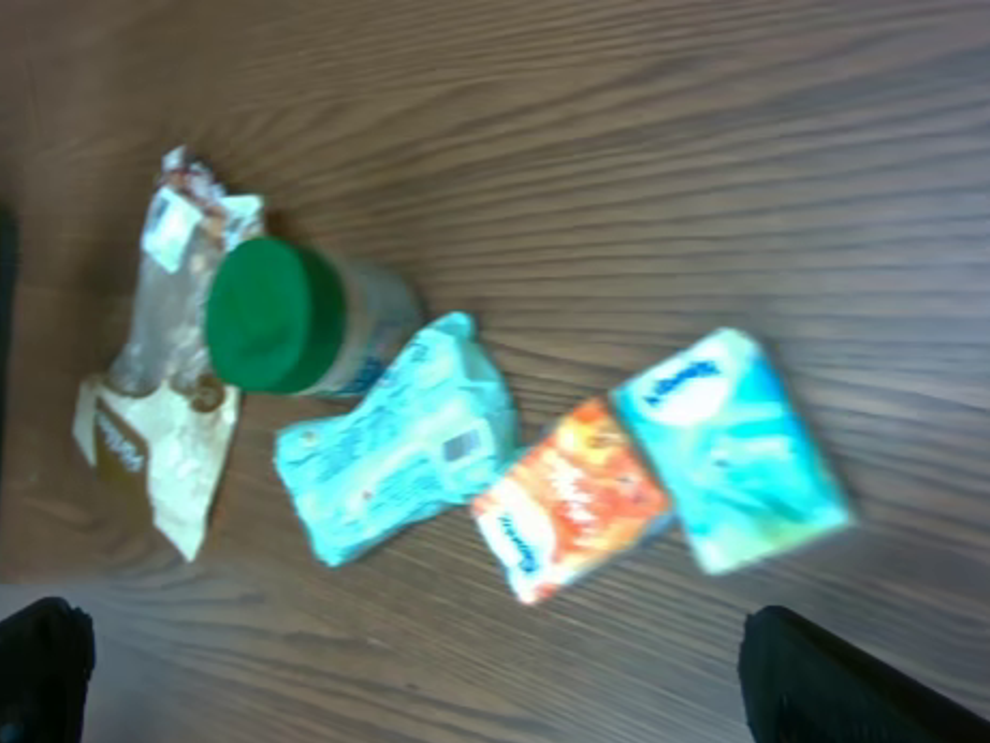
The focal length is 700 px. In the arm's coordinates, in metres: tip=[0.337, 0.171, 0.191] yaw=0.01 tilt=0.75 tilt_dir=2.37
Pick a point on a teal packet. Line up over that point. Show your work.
Teal packet: at (385, 462)
Where the gripper would land: (709, 517)
Gap right in the picture ≈ -0.143 m
Gap up in the picture ≈ 0.015 m
Picture right, in the arm's axes = (cos(yaw), sin(yaw)) = (cos(0.01), sin(0.01)) = (1.000, 0.010)
Picture up, in the arm's axes = (-sin(yaw), cos(yaw)) = (-0.010, 1.000)
Move = gap right * picture right + gap up * picture up = -0.143 * (1.000, 0.010) + 0.015 * (-0.010, 1.000) = (-0.143, 0.014) m
Target = tip + move = (0.337, 0.171) + (-0.143, 0.014) = (0.194, 0.185) m
Length of the move = sqrt((-0.143)^2 + 0.014^2) = 0.144 m
Lined up to begin with (within 0.02 m)? 0.144 >= 0.02, so no
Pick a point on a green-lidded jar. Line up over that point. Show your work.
Green-lidded jar: at (314, 318)
Where the gripper would land: (709, 517)
Gap right in the picture ≈ -0.136 m
Gap up in the picture ≈ 0.073 m
Picture right, in the arm's axes = (cos(yaw), sin(yaw)) = (cos(0.01), sin(0.01)) = (1.000, 0.010)
Picture up, in the arm's axes = (-sin(yaw), cos(yaw)) = (-0.010, 1.000)
Move = gap right * picture right + gap up * picture up = -0.136 * (1.000, 0.010) + 0.073 * (-0.010, 1.000) = (-0.137, 0.072) m
Target = tip + move = (0.337, 0.171) + (-0.137, 0.072) = (0.200, 0.243) m
Length of the move = sqrt((-0.137)^2 + 0.072^2) = 0.155 m
Lined up to begin with (within 0.02 m)? 0.155 >= 0.02, so no
